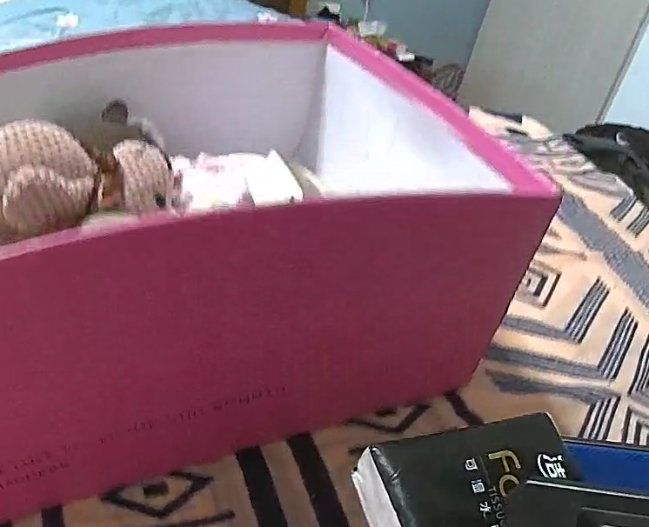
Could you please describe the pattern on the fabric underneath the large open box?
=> It has dark geometric stripes, chevrons and diamonds on a tan background.
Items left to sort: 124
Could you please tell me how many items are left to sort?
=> 124 items
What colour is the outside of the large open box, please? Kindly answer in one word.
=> Pink
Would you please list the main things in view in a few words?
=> Open box, knitted stuffed toy, tissue pack, patterned fabric
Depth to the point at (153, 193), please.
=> Roughly 24.1 centimeters.
